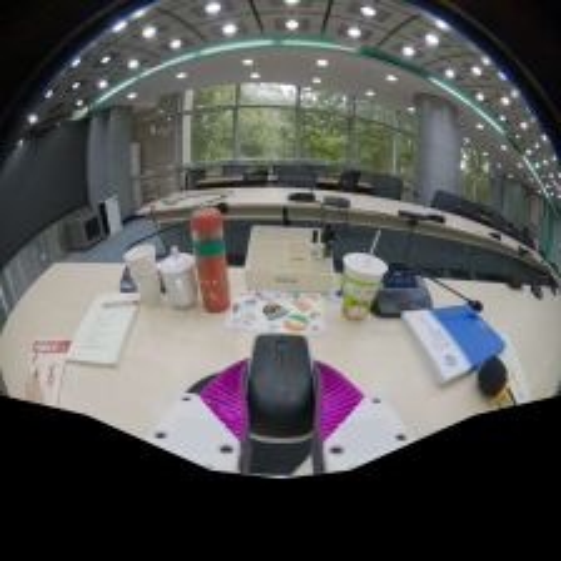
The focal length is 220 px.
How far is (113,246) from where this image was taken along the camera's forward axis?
109.20 inches

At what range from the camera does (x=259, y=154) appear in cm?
435.8

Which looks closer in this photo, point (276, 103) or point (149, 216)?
point (149, 216)

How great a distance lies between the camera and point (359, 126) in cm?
394.9

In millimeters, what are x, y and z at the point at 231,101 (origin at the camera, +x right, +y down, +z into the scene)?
(-1114, -4041, 3597)

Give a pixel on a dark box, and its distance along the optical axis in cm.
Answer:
(404, 294), 49.2 cm

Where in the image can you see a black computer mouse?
[279,396]

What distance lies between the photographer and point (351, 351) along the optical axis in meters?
0.390

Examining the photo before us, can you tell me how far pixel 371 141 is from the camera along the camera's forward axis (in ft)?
13.561

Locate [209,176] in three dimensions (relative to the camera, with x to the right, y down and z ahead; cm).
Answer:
(-163.8, -235.9, 442.5)

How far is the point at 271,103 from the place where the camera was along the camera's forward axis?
12.146ft

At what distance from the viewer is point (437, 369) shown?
12.10 inches

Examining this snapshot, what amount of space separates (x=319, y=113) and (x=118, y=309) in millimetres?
5273

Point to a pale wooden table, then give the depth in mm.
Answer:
(151,364), 336 mm

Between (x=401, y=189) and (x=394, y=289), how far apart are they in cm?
273.7

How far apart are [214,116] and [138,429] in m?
5.491

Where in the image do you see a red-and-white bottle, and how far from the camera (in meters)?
(211, 259), 0.416 meters

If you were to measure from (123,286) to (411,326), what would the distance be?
2.501 ft

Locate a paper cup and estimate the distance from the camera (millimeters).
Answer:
(364, 284), 397 millimeters

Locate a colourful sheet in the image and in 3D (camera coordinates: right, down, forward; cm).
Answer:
[276,314], at (-0.9, 7.6, 48.2)

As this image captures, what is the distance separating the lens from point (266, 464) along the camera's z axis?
0.674 feet

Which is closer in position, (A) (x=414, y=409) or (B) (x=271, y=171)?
(A) (x=414, y=409)

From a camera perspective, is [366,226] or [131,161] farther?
[131,161]
